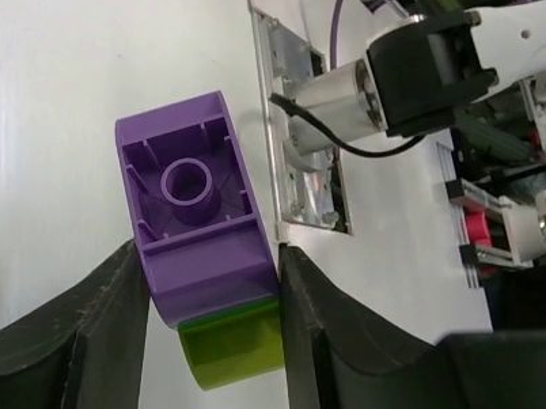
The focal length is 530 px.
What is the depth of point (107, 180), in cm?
31.0
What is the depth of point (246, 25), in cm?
48.8
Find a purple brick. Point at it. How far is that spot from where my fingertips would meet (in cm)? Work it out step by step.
Where the fingertips would meet: pixel (214, 257), depth ≈ 14.9 cm
Purple brick: pixel (196, 218), depth ≈ 14.2 cm
Ahead = object depth − fingertip depth = 14.2 − 14.9 = -0.7 cm
Right of the fingertips ≈ -0.5 cm
Down from the fingertips ≈ -1.1 cm
Total distance = √(ahead² + right² + down²) = √((-0.7)² + (-0.5)² + (-1.1)²) = 1.4 cm
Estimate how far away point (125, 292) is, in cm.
11.0
